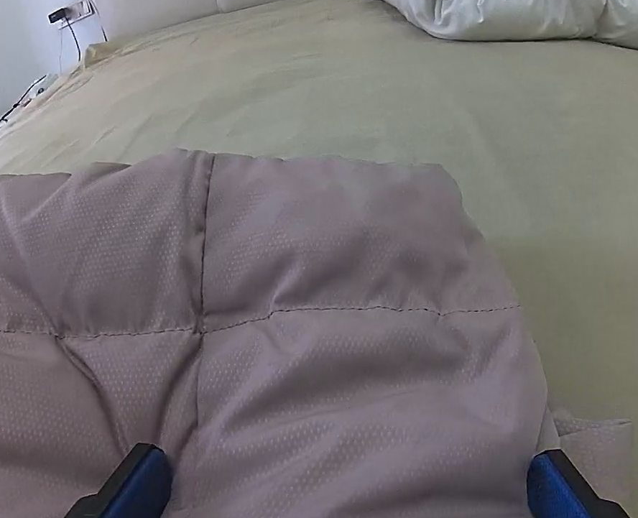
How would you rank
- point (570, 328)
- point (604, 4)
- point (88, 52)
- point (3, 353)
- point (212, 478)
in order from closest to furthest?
point (212, 478), point (3, 353), point (570, 328), point (604, 4), point (88, 52)

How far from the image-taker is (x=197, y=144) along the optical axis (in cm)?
37.3

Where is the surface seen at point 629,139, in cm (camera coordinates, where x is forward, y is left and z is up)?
(28.2, -24.0, 10.6)

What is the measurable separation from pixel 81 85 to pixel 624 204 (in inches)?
42.22

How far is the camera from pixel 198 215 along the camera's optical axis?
0.168m

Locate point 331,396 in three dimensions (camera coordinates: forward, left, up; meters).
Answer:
(0.117, -0.003, -0.037)

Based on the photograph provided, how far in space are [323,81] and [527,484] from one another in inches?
17.49

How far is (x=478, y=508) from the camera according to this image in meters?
0.089

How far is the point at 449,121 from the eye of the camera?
328 millimetres

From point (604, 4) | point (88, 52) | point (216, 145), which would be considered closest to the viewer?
point (216, 145)

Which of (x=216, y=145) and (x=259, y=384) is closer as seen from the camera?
(x=259, y=384)

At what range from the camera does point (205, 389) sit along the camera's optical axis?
0.127 meters

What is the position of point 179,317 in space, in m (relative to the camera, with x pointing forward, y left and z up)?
(0.145, 0.047, -0.019)

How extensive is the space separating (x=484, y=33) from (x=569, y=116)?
263 millimetres

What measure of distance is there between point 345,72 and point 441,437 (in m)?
0.458

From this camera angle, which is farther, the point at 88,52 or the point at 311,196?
the point at 88,52

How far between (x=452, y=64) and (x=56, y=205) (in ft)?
1.441

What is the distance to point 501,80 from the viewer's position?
1.320 ft

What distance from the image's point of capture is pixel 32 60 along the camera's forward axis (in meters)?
1.444

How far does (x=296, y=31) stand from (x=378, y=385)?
0.797 metres

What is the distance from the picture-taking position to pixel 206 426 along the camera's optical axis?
11.8 centimetres

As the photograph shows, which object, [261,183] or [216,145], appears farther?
[216,145]

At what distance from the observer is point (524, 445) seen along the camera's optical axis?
3.83 inches
